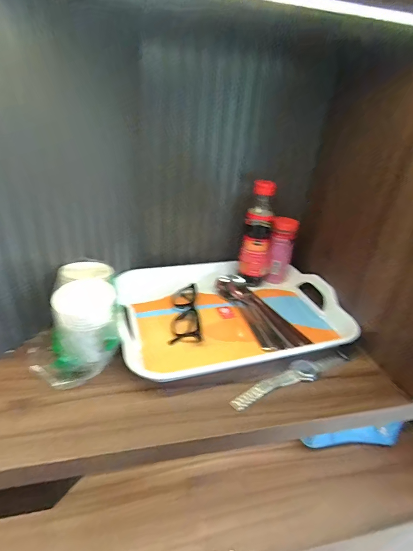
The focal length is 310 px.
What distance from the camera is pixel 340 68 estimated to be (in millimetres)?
452

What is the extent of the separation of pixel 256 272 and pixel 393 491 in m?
0.633

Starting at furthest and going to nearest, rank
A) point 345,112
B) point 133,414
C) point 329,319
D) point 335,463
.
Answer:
point 335,463
point 329,319
point 345,112
point 133,414

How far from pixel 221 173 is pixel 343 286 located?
369mm

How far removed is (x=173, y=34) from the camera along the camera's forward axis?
1.441 feet

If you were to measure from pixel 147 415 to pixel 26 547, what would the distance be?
1.514 ft

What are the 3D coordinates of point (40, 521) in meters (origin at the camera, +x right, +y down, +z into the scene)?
(-0.317, 0.469, 0.590)

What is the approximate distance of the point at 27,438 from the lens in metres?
0.332

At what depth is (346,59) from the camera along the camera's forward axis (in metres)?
0.437

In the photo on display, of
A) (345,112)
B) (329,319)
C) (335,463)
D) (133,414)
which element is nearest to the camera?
(133,414)

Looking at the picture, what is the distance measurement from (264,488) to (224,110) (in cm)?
79.8

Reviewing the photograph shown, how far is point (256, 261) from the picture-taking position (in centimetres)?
59.5

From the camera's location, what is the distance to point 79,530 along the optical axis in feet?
1.955

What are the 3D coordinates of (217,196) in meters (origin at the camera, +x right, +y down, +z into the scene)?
(0.020, -0.150, 0.585)

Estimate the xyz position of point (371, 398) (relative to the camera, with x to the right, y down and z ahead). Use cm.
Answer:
(22.3, 16.6, 41.7)

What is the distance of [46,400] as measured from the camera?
368mm

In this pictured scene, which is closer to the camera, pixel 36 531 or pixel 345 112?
pixel 345 112

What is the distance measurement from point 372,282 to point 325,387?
296mm

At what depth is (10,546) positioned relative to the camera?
1.829ft

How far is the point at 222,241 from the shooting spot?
2.055 ft

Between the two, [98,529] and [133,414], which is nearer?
[133,414]

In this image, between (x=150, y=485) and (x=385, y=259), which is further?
(x=150, y=485)

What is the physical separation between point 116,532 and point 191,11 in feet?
2.946
